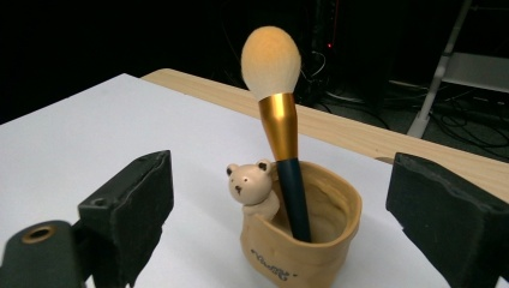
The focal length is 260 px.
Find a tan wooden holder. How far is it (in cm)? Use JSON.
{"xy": [299, 264], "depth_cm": 16.1}
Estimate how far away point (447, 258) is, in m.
0.071
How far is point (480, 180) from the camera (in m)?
0.292
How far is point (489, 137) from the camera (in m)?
1.344
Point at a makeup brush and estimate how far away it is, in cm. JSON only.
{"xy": [270, 57], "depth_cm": 17.8}
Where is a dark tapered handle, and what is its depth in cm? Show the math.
Position in the image: (288, 166)
Opposite edges: (285, 202), (305, 199)
Apparent size = sqrt((305 - 285)^2 + (202 - 199)^2) = 20 px
Real size ≈ 1.4 cm
Depth = focal length * real size / apparent size = 260 * 1.4 / 20 = 18.2 cm
